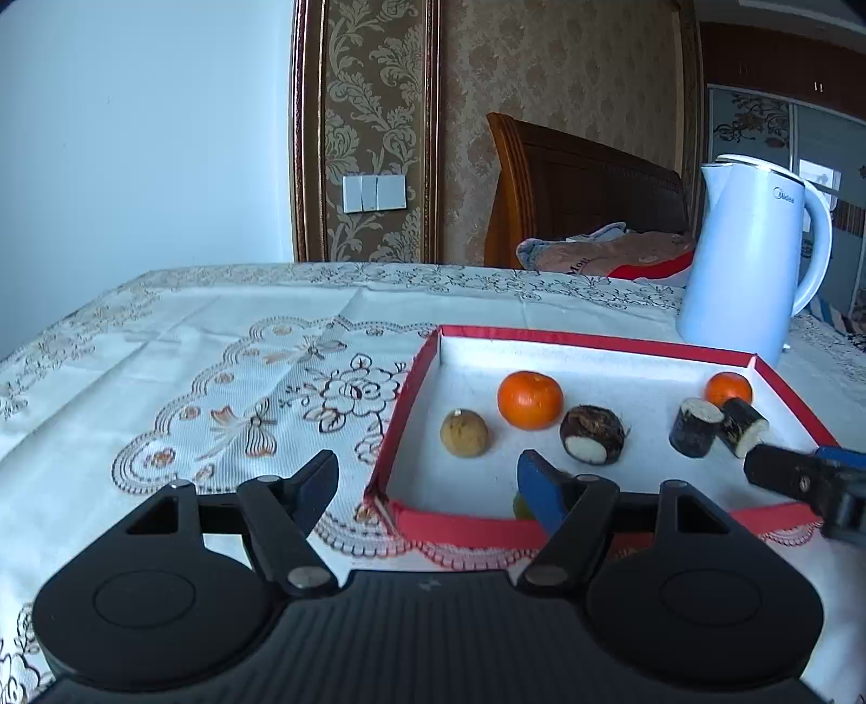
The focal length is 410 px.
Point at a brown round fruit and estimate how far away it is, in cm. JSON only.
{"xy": [464, 434], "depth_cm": 22.7}
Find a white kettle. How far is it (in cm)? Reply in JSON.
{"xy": [741, 299], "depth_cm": 33.9}
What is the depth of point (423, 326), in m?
0.420
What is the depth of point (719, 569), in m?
0.051
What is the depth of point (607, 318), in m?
0.455
